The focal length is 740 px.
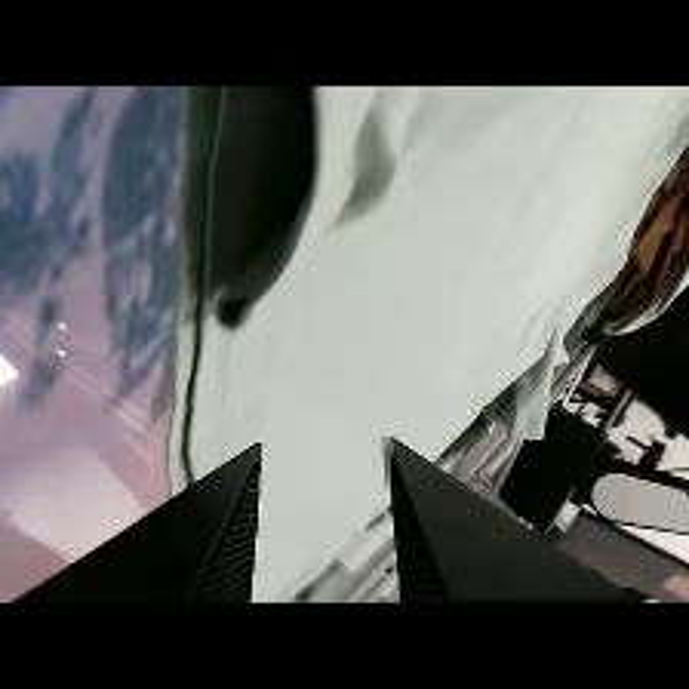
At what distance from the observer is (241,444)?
28.0 cm

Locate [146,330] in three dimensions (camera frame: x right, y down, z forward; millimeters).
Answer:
(-47, -7, 197)

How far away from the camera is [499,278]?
0.440m

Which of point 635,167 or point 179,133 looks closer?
point 179,133

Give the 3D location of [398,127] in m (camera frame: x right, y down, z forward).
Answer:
(0.026, -0.077, 0.249)

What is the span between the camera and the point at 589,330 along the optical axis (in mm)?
932

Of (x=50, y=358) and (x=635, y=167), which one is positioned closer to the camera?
(x=50, y=358)

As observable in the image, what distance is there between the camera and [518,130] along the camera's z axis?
338 millimetres

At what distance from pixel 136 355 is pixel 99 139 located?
0.065 meters

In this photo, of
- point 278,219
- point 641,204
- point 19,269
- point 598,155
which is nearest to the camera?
point 19,269

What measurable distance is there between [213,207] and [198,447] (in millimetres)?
94

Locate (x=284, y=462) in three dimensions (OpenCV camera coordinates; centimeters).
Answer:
(-1.6, 4.7, 32.6)

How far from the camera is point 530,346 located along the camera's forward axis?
613mm

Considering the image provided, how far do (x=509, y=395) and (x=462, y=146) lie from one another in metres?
0.412

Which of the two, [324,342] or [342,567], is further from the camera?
[342,567]

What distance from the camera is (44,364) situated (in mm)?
174

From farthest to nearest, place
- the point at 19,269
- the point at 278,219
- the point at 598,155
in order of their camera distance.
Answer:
the point at 598,155, the point at 278,219, the point at 19,269

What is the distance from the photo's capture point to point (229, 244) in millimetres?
207

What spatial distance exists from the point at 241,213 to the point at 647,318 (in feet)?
2.929

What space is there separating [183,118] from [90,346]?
60 millimetres

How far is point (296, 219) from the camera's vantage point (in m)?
0.228

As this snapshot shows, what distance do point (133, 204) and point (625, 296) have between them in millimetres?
924

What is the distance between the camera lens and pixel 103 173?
15.9 centimetres
